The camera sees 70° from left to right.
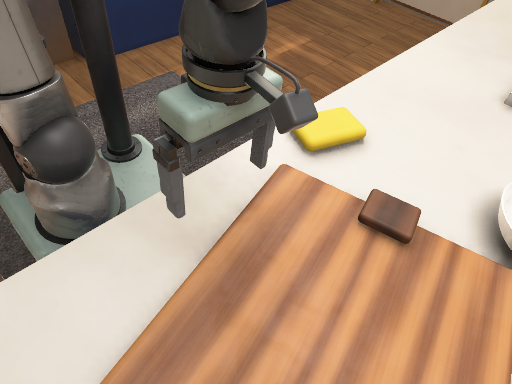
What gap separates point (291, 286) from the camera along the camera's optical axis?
40.4 cm

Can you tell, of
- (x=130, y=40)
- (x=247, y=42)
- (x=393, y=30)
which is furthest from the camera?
(x=393, y=30)

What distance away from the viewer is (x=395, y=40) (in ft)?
9.901

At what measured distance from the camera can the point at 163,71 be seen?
2354 mm

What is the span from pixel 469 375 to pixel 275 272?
0.216m

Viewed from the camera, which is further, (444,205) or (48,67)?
(444,205)

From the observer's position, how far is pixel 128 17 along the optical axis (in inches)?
92.24

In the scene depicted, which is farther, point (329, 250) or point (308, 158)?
point (308, 158)

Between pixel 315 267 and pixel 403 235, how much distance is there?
0.121 m

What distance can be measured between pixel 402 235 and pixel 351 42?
282.5 cm

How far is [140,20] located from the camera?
2.415 meters

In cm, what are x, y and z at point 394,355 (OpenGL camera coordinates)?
(13.9, -16.4, -36.4)

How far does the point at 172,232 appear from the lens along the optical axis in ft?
1.519

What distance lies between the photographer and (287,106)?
24.7cm

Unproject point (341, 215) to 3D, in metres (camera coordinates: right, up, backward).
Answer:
(0.113, -0.031, -0.481)

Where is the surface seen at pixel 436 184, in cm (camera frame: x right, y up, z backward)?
(28.5, 1.2, -57.2)

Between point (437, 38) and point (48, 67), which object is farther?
point (437, 38)

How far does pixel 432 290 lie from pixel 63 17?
2.639m

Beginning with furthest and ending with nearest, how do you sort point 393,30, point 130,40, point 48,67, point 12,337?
point 393,30 > point 130,40 > point 48,67 > point 12,337

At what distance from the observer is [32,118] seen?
0.510 metres

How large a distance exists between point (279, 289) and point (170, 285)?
12.5 cm

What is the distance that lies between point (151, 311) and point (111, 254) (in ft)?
0.298

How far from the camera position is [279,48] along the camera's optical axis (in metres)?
2.723
